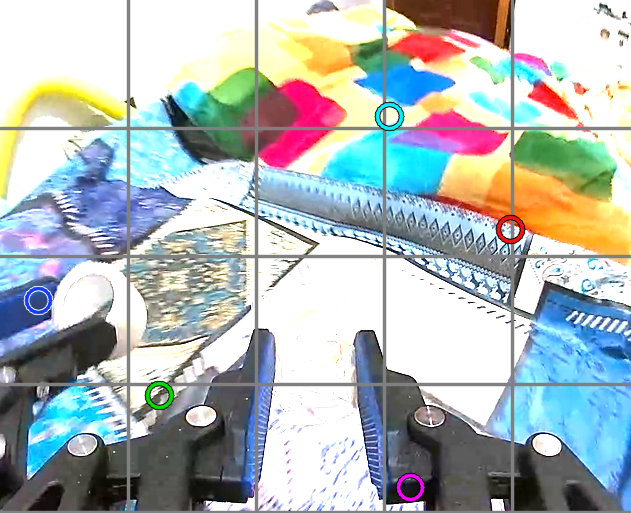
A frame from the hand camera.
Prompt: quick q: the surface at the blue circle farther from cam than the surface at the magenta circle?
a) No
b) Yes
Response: b

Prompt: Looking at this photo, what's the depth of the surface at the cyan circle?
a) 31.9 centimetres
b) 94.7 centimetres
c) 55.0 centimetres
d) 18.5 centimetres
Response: c

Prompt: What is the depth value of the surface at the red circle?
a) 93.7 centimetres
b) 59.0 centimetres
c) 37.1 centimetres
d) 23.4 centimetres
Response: c

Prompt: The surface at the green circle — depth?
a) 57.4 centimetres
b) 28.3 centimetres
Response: b

